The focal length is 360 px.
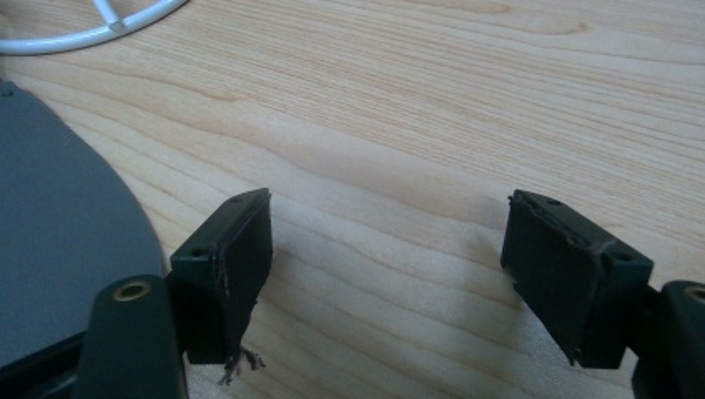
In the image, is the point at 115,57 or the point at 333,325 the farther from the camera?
the point at 115,57

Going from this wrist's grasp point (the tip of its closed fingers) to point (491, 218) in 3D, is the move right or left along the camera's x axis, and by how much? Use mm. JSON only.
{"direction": "right", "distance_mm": 35}

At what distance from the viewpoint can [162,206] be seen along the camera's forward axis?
0.115 metres

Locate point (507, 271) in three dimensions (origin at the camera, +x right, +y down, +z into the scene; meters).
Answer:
(0.045, 0.021, 0.104)

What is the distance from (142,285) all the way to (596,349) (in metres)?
0.082

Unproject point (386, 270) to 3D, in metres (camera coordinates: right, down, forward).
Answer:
(0.010, 0.021, 0.105)

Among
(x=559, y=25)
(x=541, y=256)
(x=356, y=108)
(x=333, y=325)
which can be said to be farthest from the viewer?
(x=559, y=25)

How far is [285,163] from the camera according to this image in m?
0.123

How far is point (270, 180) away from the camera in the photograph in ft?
0.392

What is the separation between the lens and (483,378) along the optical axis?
3.59 inches

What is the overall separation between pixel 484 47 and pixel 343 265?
111mm

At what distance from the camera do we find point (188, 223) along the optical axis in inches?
4.41

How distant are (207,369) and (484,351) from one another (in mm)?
71

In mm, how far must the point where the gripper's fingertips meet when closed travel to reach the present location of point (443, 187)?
24

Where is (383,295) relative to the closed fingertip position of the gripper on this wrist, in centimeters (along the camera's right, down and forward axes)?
(0.0, 2.0, -1.1)

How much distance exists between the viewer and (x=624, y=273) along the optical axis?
6.0cm

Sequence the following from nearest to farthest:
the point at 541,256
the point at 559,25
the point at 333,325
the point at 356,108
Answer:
the point at 541,256 → the point at 333,325 → the point at 356,108 → the point at 559,25

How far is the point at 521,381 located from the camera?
0.298 feet

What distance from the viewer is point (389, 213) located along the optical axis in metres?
0.114

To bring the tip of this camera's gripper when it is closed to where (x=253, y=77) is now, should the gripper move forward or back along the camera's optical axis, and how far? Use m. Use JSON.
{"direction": "forward", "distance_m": 0.030}

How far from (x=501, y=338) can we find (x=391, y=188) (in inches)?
2.10

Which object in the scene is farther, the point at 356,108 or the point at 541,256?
the point at 356,108

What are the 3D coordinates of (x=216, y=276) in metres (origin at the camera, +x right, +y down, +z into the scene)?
(-0.024, 0.014, 0.064)

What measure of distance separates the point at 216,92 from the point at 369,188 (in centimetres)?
7.2

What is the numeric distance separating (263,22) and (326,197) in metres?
0.094

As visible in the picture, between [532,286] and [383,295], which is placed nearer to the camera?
[532,286]

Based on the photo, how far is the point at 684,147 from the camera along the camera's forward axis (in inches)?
4.96
